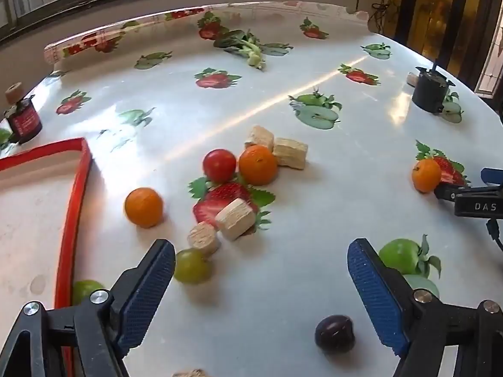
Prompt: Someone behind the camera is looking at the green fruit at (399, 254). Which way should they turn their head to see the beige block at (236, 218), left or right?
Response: left

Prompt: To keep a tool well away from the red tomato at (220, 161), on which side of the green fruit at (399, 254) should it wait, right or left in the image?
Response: right

